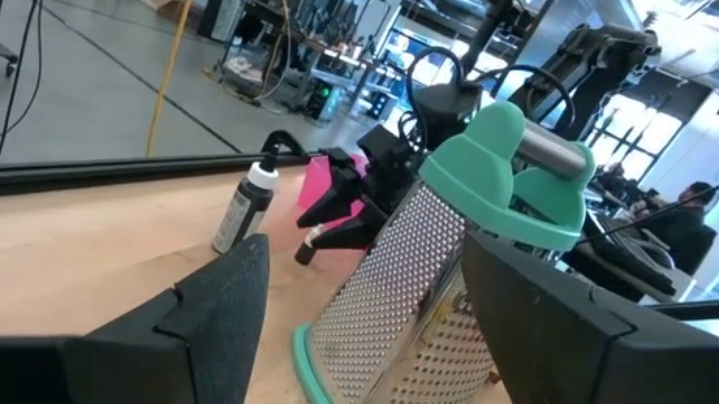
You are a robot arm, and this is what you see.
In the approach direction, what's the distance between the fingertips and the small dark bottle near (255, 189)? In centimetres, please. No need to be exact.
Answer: 26 centimetres.
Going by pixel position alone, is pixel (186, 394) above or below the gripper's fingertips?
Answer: Below.
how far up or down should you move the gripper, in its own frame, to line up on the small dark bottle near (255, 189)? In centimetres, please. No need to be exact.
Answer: 9 centimetres down.
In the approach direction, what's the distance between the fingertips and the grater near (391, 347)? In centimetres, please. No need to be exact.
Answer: 12 centimetres.
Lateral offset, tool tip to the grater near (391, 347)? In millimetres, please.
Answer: 34 millimetres to the right.
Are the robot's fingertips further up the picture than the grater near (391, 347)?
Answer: Yes.
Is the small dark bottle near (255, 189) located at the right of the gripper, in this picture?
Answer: No.
